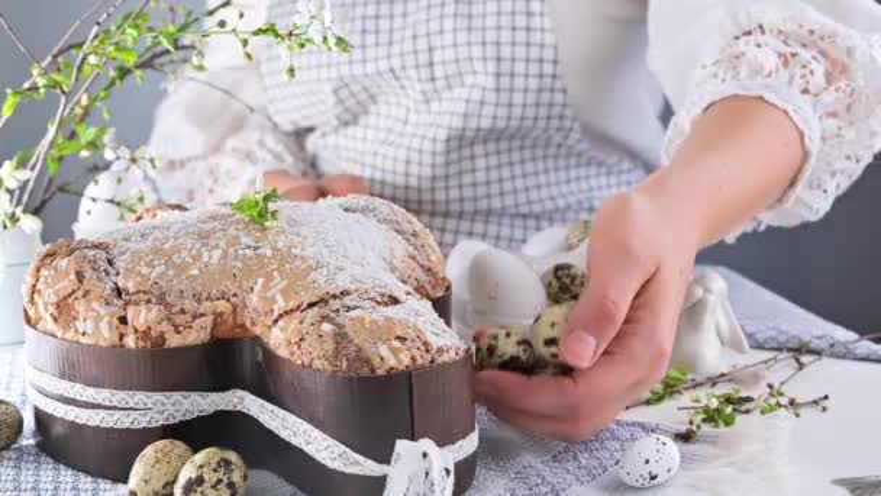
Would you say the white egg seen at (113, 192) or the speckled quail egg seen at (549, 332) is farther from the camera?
white egg

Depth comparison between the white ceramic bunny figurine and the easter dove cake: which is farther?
white ceramic bunny figurine

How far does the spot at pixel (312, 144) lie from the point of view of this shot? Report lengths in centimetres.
121.5

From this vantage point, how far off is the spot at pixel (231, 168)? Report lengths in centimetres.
122.3

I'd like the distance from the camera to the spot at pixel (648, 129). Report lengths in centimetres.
120.2

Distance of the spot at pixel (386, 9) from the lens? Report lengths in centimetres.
112.8

